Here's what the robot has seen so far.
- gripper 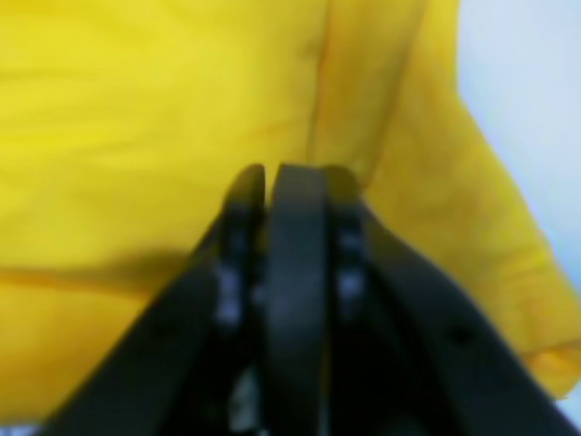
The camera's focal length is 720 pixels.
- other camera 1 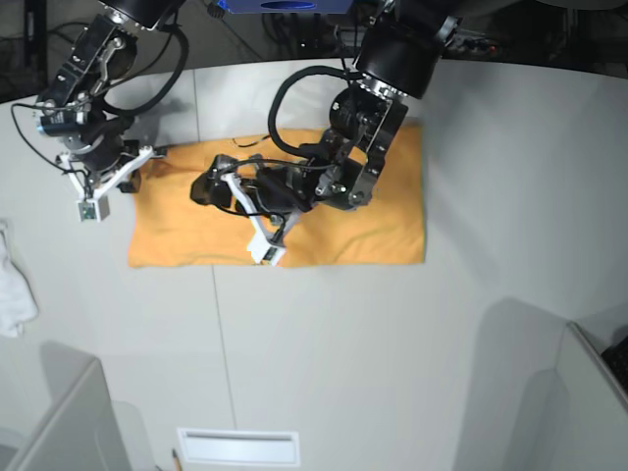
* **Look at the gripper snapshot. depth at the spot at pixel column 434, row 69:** 157mm
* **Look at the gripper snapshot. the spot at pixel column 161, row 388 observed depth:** 75mm
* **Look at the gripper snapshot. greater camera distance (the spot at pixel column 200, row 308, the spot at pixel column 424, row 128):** the spot at pixel column 424, row 128
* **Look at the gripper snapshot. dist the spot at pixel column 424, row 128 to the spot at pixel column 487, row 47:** 29mm
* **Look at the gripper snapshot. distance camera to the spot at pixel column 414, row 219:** 153mm
